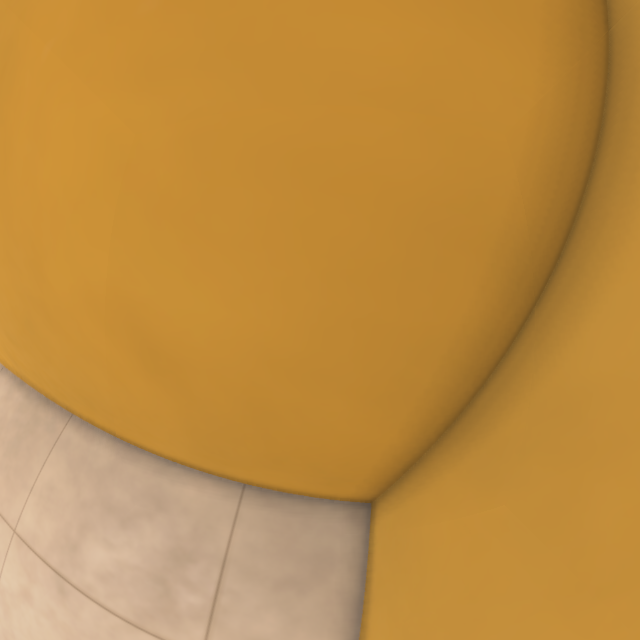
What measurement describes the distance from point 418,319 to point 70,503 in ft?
1.91

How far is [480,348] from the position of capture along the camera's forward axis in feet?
0.47

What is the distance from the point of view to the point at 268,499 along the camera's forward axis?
35.1 centimetres

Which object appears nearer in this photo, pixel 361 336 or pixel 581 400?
pixel 581 400

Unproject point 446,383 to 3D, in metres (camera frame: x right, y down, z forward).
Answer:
(0.083, 0.042, 0.164)

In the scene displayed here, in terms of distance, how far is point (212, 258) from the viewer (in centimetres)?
12.8

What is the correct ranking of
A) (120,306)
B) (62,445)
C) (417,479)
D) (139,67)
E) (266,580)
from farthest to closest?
(62,445)
(266,580)
(417,479)
(120,306)
(139,67)

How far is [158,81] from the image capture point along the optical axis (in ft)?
0.24

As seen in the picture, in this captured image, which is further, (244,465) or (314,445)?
(244,465)

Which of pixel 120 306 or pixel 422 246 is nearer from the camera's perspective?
pixel 422 246

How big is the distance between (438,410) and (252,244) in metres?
0.17

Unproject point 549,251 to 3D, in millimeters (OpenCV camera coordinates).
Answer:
(114, -34, 99)

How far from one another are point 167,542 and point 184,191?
447 mm

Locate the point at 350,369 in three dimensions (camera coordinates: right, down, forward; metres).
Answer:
(0.019, 0.030, 0.165)

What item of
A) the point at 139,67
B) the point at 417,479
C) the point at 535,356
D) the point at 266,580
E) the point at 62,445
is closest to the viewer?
the point at 139,67

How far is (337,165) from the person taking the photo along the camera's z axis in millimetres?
95

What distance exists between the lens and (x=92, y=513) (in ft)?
0.83

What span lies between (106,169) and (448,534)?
0.32 metres

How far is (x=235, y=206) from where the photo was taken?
110mm

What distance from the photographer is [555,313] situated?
0.333 ft

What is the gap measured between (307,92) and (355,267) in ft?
0.26

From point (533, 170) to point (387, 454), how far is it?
0.25m

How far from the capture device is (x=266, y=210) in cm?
11.0
